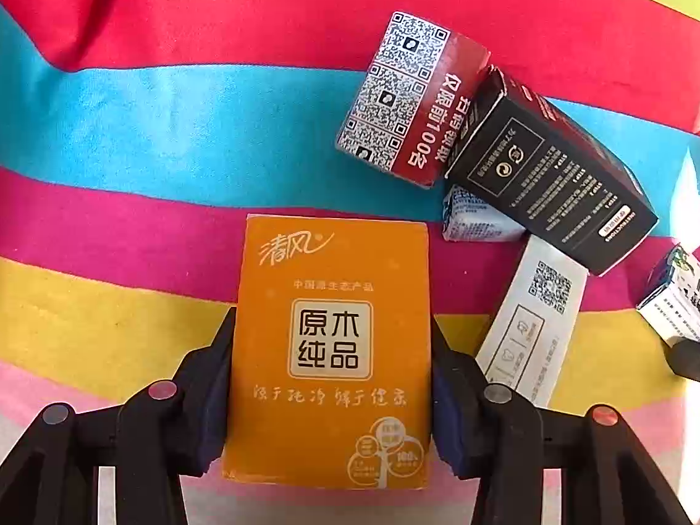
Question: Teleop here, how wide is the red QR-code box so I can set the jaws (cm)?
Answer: Measured across, the red QR-code box comes to 3.6 centimeters.

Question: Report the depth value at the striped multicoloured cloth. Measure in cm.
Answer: The camera is separated from the striped multicoloured cloth by 15.3 centimeters.

